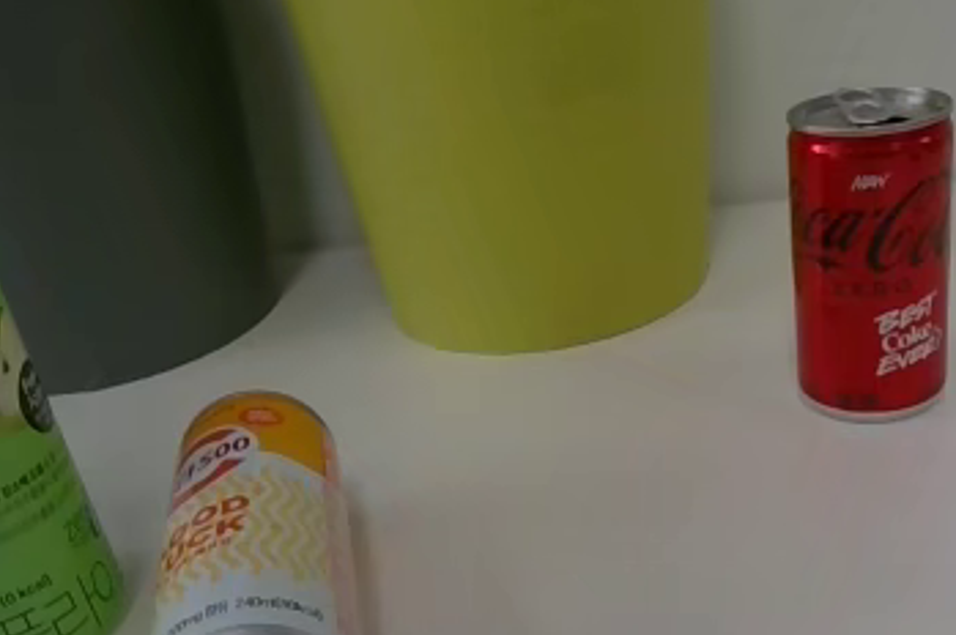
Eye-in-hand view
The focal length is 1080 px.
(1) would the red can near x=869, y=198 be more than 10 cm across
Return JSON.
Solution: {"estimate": false}
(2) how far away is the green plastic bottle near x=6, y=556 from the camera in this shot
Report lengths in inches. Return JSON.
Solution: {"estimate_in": 11.8}
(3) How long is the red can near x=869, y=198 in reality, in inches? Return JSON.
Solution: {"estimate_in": 4.4}
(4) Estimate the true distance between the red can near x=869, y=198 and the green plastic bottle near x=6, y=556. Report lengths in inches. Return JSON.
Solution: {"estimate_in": 10.9}
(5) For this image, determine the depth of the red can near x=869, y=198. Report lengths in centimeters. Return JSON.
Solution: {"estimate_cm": 33.6}
